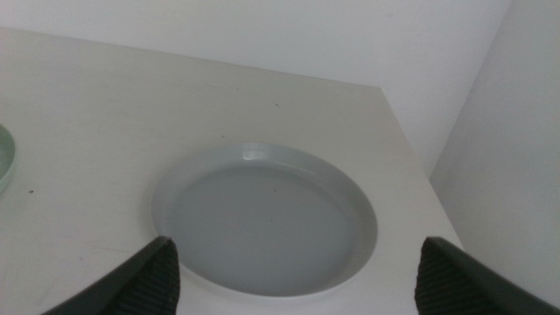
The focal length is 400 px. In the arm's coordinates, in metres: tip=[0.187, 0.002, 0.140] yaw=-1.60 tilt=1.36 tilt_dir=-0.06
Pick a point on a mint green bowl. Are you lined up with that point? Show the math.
Mint green bowl: pixel (4, 157)
Where the gripper would land if lowered vertically: below the image
Gap right in the image ~ -0.233 m
Gap up in the image ~ 0.211 m
Image right, in the arm's axes = (cos(yaw), sin(yaw)) = (cos(-1.60), sin(-1.60)) = (-0.029, -1.000)
Image up, in the arm's axes = (-sin(yaw), cos(yaw)) = (1.000, -0.029)
Move = gap right * image right + gap up * image up = -0.233 * (-0.029, -1.000) + 0.211 * (1.000, -0.029) = (0.218, 0.227) m
Goal = tip + move = (0.187, 0.002) + (0.218, 0.227) = (0.405, 0.229) m
Length of the move = sqrt(0.218**2 + 0.227**2) = 0.315 m
Lined up (within 0.02 m)? 0.315 >= 0.02, so no
